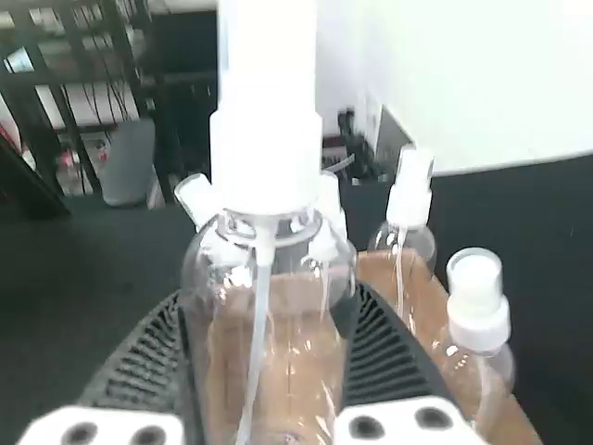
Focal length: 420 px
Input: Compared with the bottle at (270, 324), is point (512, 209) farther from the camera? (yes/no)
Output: Yes
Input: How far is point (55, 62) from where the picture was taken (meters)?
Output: Close to 1.240 m.
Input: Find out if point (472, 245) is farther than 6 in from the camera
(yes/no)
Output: Yes
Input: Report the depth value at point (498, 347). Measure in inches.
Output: 6.8 in.
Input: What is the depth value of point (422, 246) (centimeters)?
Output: Point (422, 246) sits about 23.8 cm away.
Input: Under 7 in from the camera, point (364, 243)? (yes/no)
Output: No
